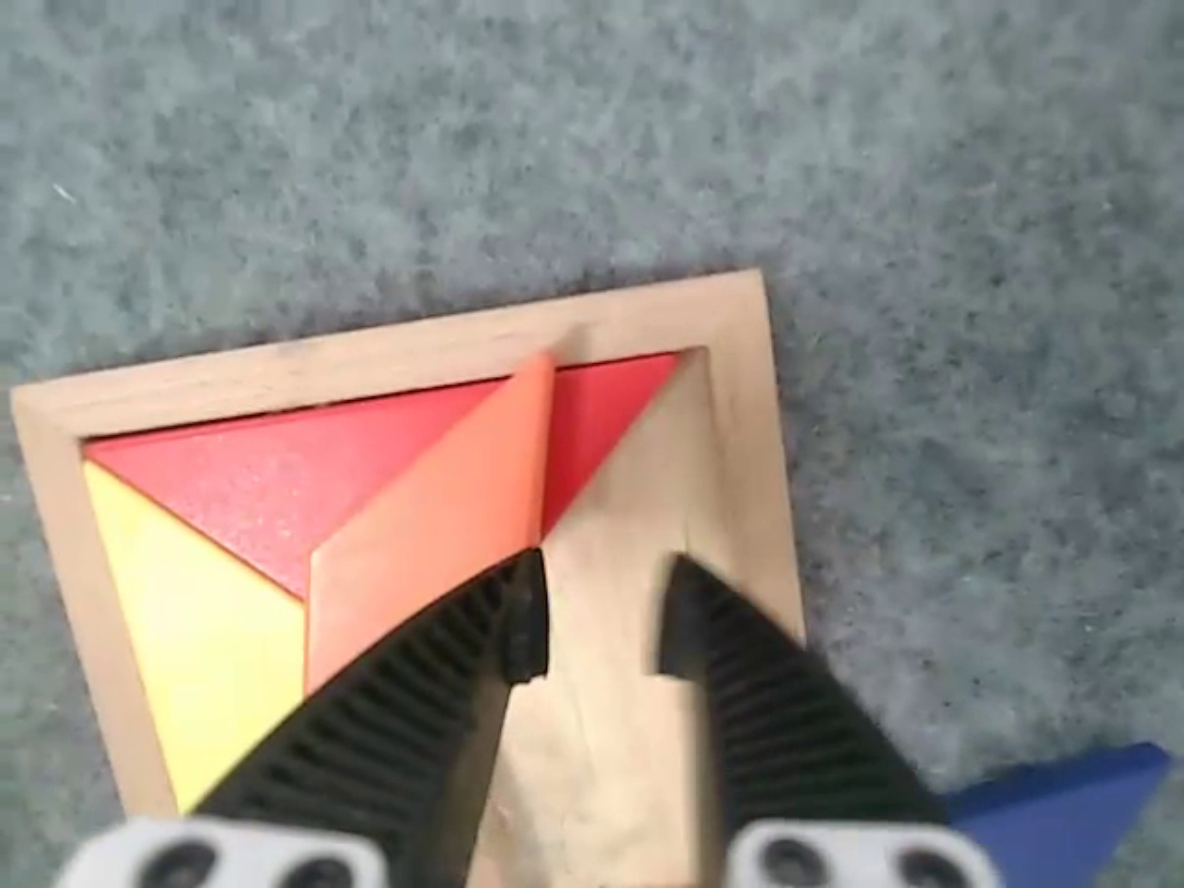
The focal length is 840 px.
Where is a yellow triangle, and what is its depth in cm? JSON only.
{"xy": [215, 629], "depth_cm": 14.7}
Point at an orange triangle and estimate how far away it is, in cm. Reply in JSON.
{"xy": [463, 509], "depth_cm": 13.9}
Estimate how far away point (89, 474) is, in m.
0.143
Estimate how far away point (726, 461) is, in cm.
13.8
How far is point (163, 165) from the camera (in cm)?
13.8
